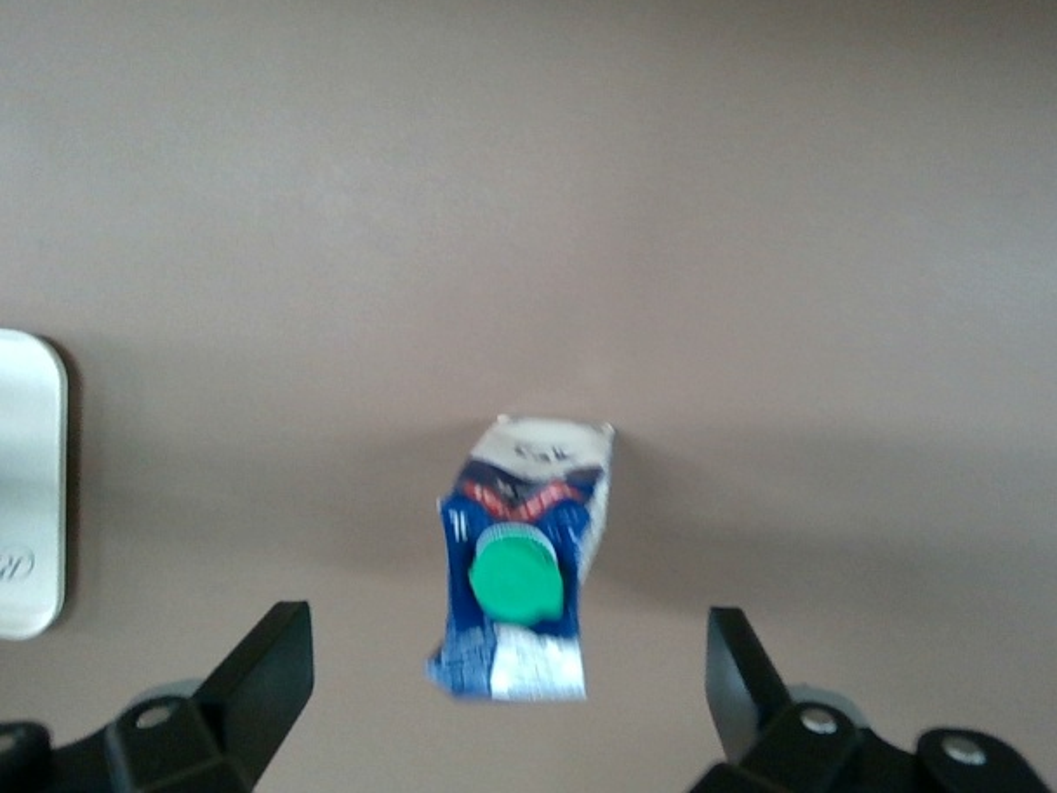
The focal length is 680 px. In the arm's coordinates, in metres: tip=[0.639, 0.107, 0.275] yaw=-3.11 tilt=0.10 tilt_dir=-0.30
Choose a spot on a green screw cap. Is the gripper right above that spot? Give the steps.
Green screw cap: pixel (515, 571)
Going straight down, the gripper lands at: (553, 513)
Offset right in the picture ≈ -0.011 m
Offset up in the picture ≈ -0.016 m
Picture right, in the arm's axes = (cos(yaw), sin(yaw)) = (cos(-3.11), sin(-3.11)) = (-1.000, -0.032)
Picture up, in the arm's axes = (-sin(yaw), cos(yaw)) = (0.032, -1.000)
Move = offset right · picture right + offset up · picture up = -0.011 · (-1.000, -0.032) + (-0.016) · (0.032, -1.000) = (0.010, 0.016) m
Goal = tip + move = (0.639, 0.107) + (0.010, 0.016) = (0.649, 0.123) m
Distance to move = √(0.010² + 0.016²) = 0.019 m
Lined up (within 0.02 m)? 0.019 < 0.02, so yes
